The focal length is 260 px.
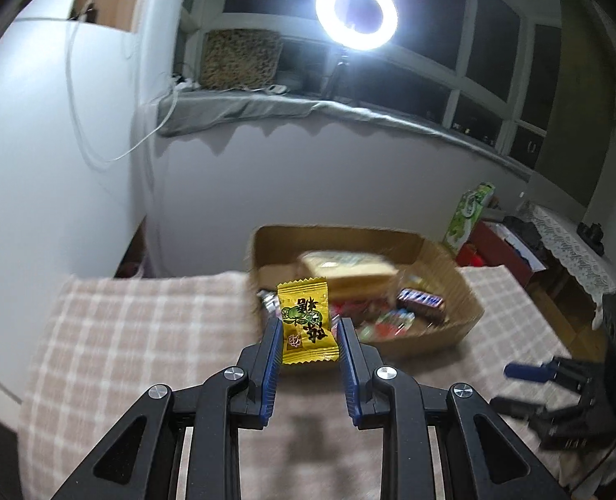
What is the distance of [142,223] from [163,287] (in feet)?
1.597

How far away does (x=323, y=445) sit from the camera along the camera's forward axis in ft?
0.552

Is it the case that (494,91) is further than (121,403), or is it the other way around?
(494,91)

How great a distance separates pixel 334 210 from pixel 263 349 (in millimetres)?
702

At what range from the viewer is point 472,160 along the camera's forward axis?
0.751 meters

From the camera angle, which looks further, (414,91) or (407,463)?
(414,91)

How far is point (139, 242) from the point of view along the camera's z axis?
2.132 ft

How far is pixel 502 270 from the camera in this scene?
42.7 cm

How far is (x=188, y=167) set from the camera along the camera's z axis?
1.947 feet

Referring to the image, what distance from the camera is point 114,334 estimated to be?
210mm

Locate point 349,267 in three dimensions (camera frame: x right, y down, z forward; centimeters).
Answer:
(4.4, 1.8, 26.9)

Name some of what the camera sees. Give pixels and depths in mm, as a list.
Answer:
- small yellow packet (306, 322): 123 mm

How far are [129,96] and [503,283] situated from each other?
0.909m

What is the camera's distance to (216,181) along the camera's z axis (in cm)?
63.6

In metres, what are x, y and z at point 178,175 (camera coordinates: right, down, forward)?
(-0.345, -0.203, 0.597)

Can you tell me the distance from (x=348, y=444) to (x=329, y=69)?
144.3 cm

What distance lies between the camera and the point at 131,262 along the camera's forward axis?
0.623 m

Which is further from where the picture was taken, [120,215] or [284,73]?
[284,73]
